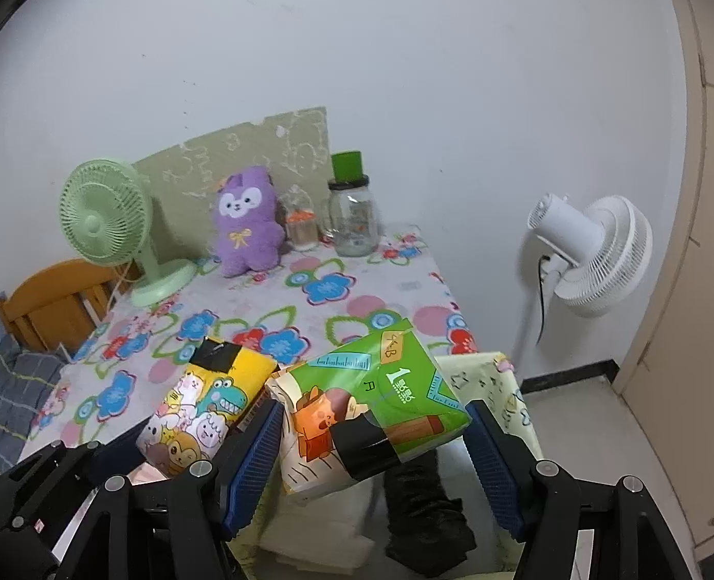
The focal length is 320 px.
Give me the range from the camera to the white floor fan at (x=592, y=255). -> About 0.507 meters from the camera.
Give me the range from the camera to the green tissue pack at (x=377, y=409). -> About 0.107 meters from the camera.
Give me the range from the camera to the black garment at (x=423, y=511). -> About 0.160 meters from the camera.
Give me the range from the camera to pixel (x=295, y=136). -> About 0.590 meters from the camera.
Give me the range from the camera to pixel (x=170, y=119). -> About 0.536 meters from the camera.
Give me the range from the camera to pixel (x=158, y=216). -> About 0.647 meters from the camera.
